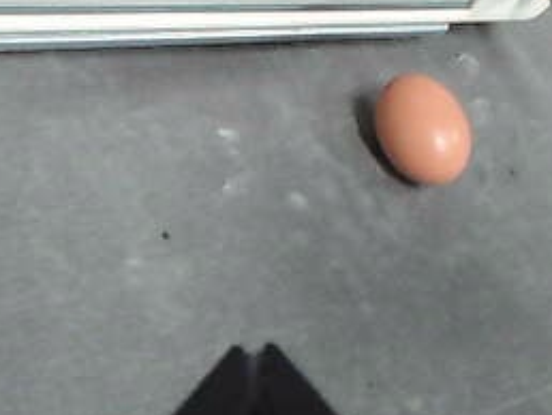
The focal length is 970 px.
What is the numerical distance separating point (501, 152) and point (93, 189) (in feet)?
0.804

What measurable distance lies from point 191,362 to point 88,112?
4.77 inches

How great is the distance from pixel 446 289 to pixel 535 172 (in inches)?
4.75

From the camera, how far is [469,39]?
0.589 m

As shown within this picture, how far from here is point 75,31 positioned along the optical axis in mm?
414

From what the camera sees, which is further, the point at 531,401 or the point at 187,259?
the point at 531,401

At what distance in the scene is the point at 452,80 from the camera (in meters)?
0.558

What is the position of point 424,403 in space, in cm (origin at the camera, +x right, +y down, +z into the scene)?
(6.3, 8.2, 42.0)

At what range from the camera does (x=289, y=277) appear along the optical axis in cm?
42.4

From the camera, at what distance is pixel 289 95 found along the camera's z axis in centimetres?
48.9

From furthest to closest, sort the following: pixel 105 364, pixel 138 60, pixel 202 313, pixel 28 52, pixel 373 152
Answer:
pixel 373 152
pixel 138 60
pixel 28 52
pixel 202 313
pixel 105 364

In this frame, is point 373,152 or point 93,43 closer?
point 93,43

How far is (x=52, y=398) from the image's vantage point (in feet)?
1.133

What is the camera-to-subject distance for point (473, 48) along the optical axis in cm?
58.7

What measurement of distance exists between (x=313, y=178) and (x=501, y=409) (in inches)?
5.24

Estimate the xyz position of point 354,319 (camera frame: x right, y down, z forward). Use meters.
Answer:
(0.034, 0.049, 0.427)

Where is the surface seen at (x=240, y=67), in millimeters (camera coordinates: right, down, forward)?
(-18, -71, 484)

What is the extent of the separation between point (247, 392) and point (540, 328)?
15.52 inches

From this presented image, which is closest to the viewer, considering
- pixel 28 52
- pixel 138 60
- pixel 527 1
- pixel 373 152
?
pixel 28 52

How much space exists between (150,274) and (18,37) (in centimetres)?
11.4

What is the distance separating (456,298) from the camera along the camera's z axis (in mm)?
463

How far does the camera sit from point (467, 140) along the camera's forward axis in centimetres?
48.2
